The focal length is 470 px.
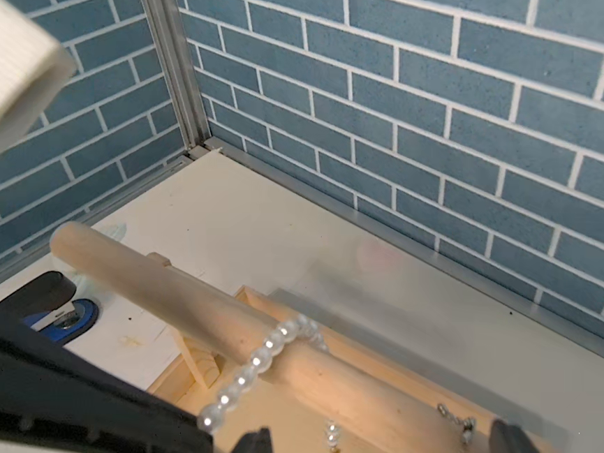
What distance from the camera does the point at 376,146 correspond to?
1.750 ft

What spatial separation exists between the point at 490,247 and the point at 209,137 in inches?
18.99

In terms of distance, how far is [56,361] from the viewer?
0.123 m

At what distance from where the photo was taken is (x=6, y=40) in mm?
109

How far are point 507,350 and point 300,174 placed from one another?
1.155 ft

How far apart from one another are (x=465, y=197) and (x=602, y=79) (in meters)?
0.185

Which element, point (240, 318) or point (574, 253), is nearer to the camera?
point (240, 318)

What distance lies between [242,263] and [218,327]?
0.375m

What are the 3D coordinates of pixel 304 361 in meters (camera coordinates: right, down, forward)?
(0.003, 0.043, 0.171)

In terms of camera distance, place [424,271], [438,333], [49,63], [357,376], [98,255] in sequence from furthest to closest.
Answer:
[424,271]
[438,333]
[98,255]
[357,376]
[49,63]

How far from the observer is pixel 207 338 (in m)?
0.191

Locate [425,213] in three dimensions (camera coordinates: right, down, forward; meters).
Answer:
(0.148, -0.014, 0.538)

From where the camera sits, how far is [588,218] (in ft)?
1.284

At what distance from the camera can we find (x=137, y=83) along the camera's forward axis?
0.686m

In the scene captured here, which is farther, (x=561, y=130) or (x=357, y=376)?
(x=561, y=130)

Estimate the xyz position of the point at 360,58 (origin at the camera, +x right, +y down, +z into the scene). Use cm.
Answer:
(6.4, -16.4, 47.8)

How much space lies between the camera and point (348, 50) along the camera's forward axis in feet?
1.589

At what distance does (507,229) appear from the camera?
0.464 meters

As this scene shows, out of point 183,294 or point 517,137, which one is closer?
point 183,294

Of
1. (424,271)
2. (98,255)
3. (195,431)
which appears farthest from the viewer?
(424,271)

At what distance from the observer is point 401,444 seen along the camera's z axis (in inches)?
6.05

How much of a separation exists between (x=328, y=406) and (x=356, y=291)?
35.5cm

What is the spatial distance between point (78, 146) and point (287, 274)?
34.1 centimetres
